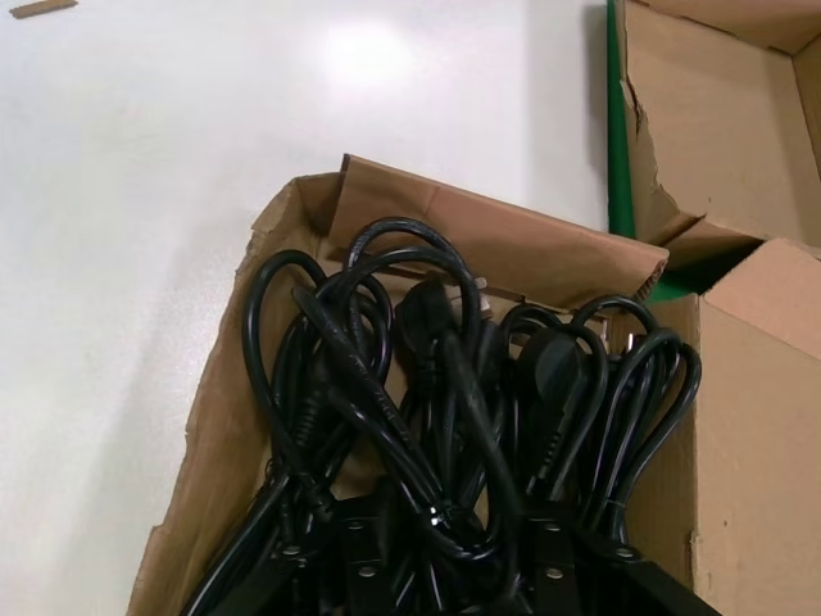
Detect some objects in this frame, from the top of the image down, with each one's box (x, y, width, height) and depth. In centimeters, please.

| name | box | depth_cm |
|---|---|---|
| brown cardboard box | [617, 0, 204, 268] | 39.2 |
| brown cardboard scrap | [330, 157, 336, 150] | 26.6 |
| brown cardboard box | [128, 158, 539, 458] | 26.2 |
| black power cable | [182, 218, 518, 398] | 21.6 |
| brown cardboard box | [629, 240, 192, 376] | 24.5 |

